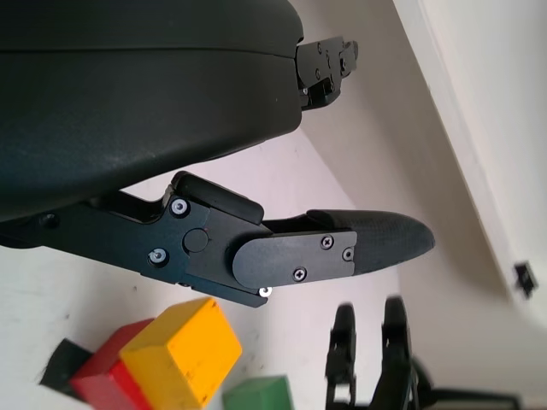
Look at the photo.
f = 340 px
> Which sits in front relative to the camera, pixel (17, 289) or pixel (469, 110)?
Pixel (17, 289).
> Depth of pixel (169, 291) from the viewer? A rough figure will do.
299mm.
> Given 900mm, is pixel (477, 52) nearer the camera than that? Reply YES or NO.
YES.
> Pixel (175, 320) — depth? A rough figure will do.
198mm.
